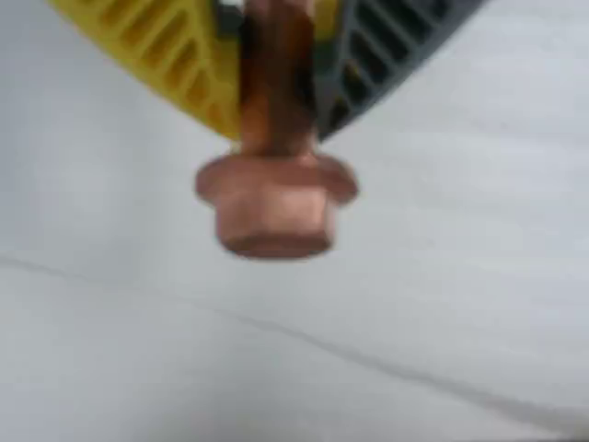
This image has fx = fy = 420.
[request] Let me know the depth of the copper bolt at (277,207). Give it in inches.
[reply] 3.1 inches.
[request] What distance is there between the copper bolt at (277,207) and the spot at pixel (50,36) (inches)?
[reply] 9.7 inches.
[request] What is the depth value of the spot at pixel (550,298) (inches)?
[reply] 10.1 inches.
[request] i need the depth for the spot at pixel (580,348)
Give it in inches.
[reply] 10.1 inches.
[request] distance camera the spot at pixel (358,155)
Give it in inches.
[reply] 10.1 inches.
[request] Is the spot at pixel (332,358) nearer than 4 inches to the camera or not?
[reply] No.
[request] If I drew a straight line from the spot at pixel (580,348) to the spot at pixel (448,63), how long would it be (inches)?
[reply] 7.6 inches.
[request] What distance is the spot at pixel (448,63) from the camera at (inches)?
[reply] 10.0 inches.
